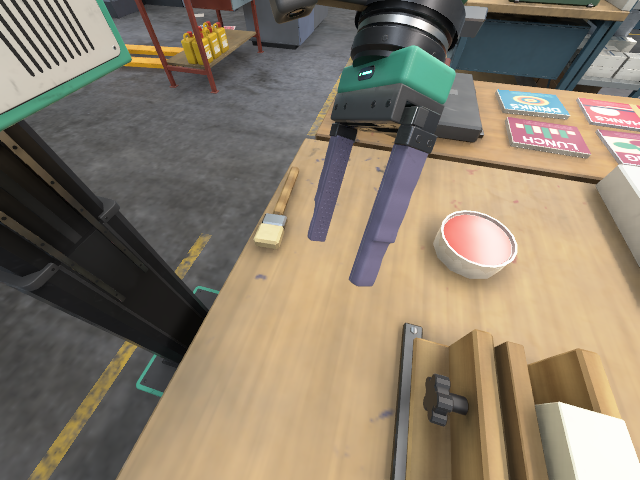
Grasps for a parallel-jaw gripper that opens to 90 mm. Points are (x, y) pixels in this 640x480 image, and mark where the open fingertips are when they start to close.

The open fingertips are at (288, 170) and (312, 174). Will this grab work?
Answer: No

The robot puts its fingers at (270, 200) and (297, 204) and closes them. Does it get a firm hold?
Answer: Yes

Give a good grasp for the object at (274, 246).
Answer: [[273, 203], [293, 206]]

